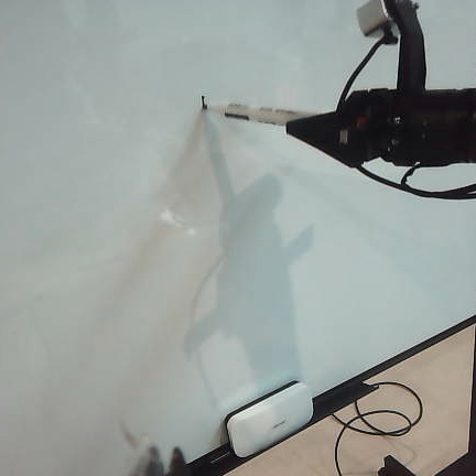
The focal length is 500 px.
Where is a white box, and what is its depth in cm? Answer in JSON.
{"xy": [268, 417], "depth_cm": 66.8}
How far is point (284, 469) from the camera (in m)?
1.498
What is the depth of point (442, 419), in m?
1.570
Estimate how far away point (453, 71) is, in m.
0.670
